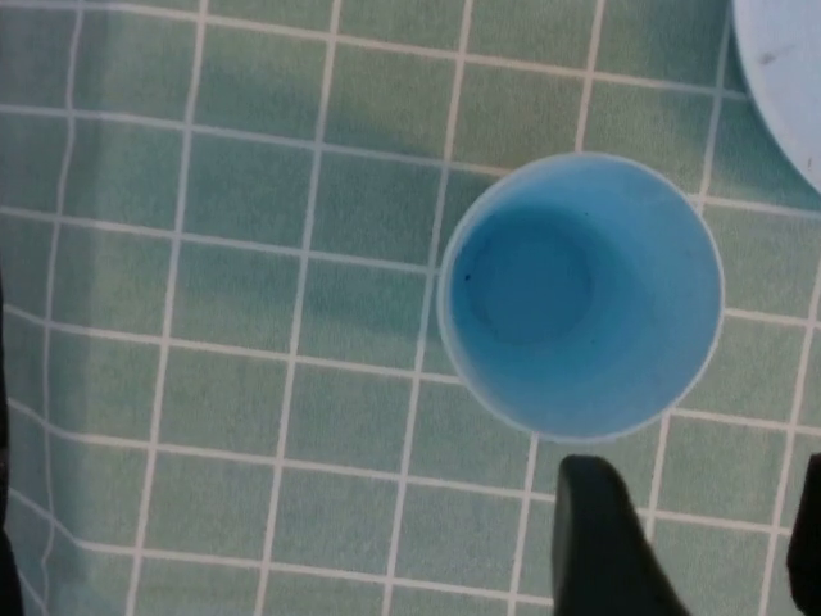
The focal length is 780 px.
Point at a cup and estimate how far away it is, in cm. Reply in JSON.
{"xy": [580, 298], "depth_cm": 32.8}
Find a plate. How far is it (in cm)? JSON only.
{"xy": [776, 31], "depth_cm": 32.0}
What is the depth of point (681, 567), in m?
0.34
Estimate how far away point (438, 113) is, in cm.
32.9
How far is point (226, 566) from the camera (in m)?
0.34
